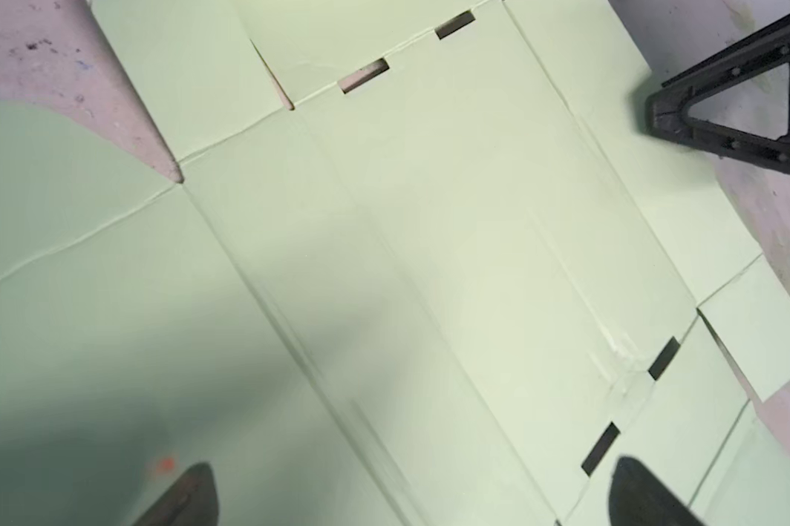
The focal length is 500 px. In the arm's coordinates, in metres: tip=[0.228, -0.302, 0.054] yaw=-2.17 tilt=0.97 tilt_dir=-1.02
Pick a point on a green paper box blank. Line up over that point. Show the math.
Green paper box blank: pixel (411, 248)
Spot straight below the gripper: (314, 465)
Gap right in the image ~ 0.029 m
Gap up in the image ~ 0.057 m
Image right, in the arm's axes = (cos(yaw), sin(yaw)) = (cos(-2.17), sin(-2.17)) = (-0.564, -0.826)
Image up, in the arm's axes = (-sin(yaw), cos(yaw)) = (0.826, -0.564)
Move = gap right * image right + gap up * image up = 0.029 * (-0.564, -0.826) + 0.057 * (0.826, -0.564) = (0.031, -0.056) m
Target = tip + move = (0.228, -0.302) + (0.031, -0.056) = (0.259, -0.358) m
Length of the move = sqrt(0.031**2 + (-0.056)**2) = 0.064 m
Already lined up (within 0.02 m)? 0.064 >= 0.02, so no
